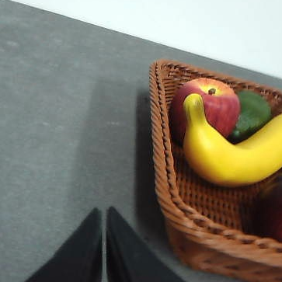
Q: Is the yellow banana at (x=242, y=151) within a radius of 30 centimetres around the gripper fingertips? Answer yes or no.
A: yes
Q: Tell me the along-axis distance from the gripper's tips to the dark green fruit at (x=255, y=114).
A: ~26.4 centimetres
Q: what move, relative to the hand itself, reaches the brown wicker basket at (x=223, y=245)
A: 6.9 centimetres to the right, 6.5 centimetres down, 6.8 centimetres forward
Q: how much distance between gripper fingers and the red apple at (x=215, y=106)
A: ~24.8 centimetres
Q: Gripper needs to go left or right to reach the dark green fruit at (x=255, y=114)?
A: right
